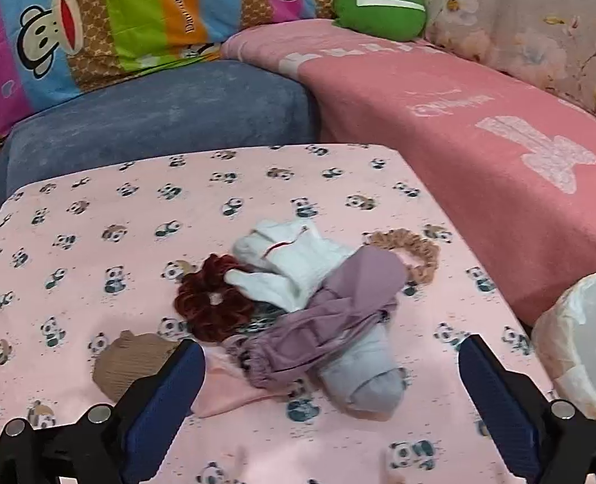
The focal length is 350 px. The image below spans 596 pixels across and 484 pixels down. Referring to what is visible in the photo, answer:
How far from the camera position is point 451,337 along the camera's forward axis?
0.920 feet

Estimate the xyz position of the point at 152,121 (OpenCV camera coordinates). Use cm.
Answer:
(-29.2, -23.7, 61.5)

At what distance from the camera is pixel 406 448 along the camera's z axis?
0.691 ft

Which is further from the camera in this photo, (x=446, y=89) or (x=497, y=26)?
(x=497, y=26)

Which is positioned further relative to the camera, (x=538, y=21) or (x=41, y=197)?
(x=538, y=21)

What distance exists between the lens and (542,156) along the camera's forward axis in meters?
0.466

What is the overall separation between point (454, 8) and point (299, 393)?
49.14 inches

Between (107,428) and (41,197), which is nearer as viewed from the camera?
(107,428)

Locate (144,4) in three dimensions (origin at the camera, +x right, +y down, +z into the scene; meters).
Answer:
(-0.416, -0.609, 0.679)

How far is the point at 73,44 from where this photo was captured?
0.628 meters

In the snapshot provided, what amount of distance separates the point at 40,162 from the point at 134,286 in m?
0.416

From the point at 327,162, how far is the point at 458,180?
0.218 meters

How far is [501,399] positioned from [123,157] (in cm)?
64.0

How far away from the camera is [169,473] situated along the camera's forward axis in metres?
0.195

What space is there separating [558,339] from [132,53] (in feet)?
3.491

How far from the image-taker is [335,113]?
2.332 feet

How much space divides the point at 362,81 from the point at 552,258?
1.629 feet

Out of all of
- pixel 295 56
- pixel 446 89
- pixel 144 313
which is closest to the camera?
pixel 144 313

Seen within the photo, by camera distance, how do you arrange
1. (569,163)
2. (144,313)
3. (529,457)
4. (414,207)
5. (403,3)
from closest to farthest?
(529,457) < (144,313) < (414,207) < (569,163) < (403,3)

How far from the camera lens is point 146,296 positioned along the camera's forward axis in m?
0.307

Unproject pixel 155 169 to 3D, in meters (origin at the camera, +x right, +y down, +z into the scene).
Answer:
(-0.209, -0.105, 0.467)

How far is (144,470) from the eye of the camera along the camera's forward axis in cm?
6.6

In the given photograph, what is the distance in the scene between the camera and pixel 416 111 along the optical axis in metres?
0.553
